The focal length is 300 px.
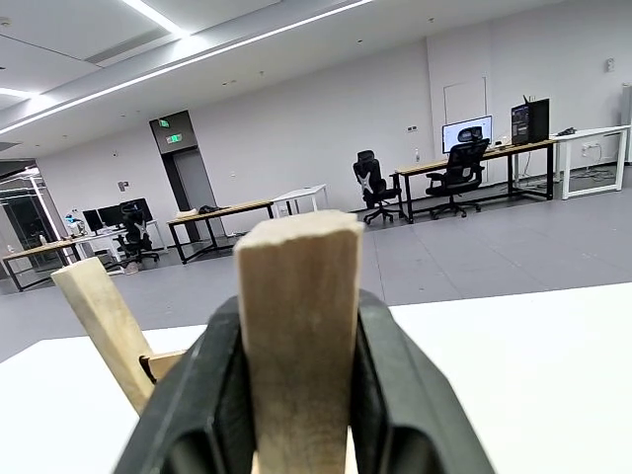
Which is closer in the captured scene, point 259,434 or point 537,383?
point 259,434

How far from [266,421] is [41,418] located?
1.822ft

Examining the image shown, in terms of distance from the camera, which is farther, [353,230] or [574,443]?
[574,443]

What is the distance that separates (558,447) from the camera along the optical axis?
0.237 meters

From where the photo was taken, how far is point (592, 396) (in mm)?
266

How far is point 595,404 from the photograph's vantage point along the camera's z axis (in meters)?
0.259

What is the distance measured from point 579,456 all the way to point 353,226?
0.997 ft

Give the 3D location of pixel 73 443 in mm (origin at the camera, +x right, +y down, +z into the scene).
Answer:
(-296, 227, 367)

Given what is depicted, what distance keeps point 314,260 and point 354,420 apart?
0.134ft

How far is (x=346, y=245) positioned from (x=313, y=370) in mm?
29

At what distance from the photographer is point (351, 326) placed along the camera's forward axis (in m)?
0.064

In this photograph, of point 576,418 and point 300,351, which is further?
point 576,418

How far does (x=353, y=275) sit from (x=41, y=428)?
0.565m

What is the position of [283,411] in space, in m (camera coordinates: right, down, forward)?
(-0.006, 0.035, 0.070)

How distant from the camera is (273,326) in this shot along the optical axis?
63mm

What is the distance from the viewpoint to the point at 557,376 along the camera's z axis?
296 mm

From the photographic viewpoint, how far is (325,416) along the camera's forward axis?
7.1 centimetres

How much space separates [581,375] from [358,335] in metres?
0.348

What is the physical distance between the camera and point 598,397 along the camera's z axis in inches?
10.37

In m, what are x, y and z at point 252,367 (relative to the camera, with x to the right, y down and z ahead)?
(-0.013, 0.024, 0.066)

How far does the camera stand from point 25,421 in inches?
16.87
